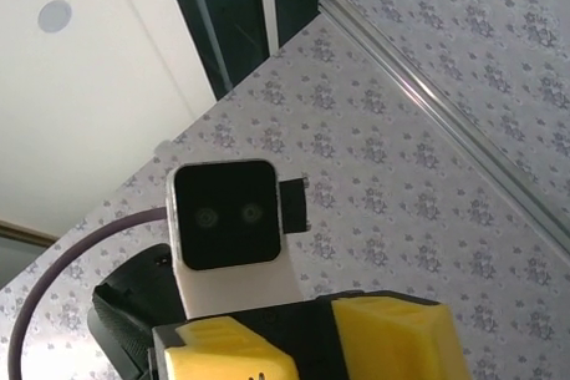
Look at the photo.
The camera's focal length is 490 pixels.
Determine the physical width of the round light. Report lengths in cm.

13 cm

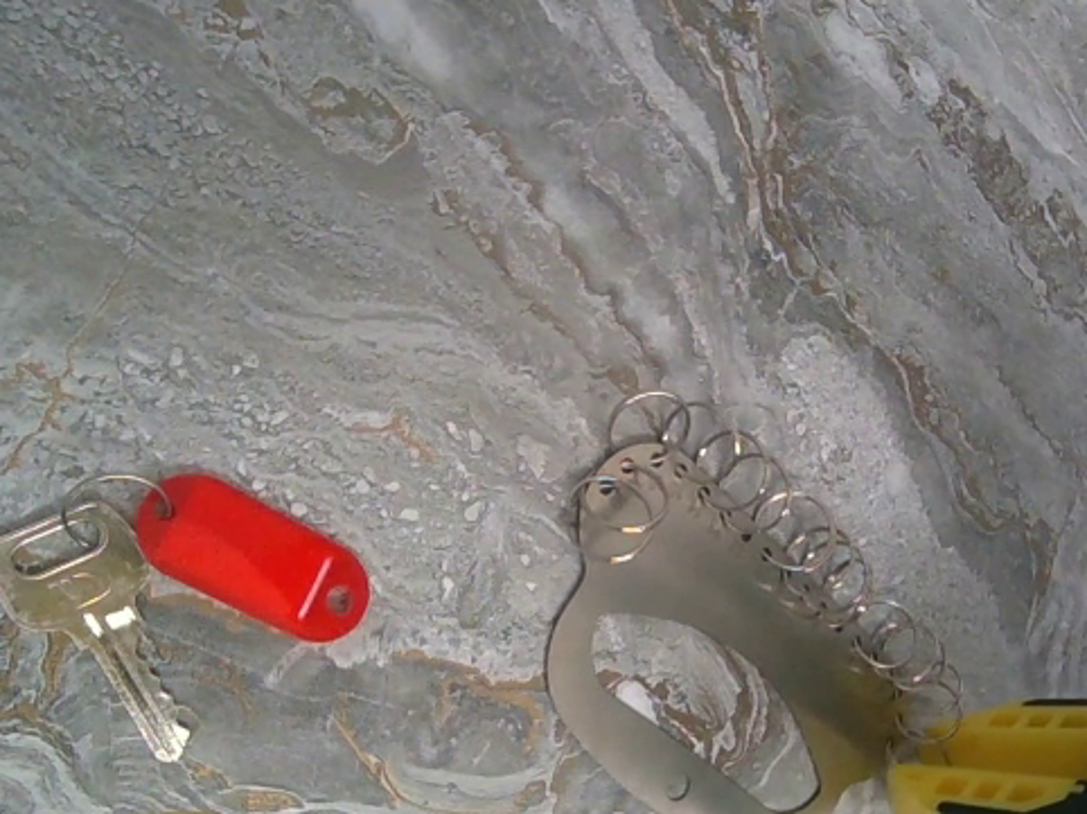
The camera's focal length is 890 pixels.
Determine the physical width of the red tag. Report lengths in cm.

2 cm

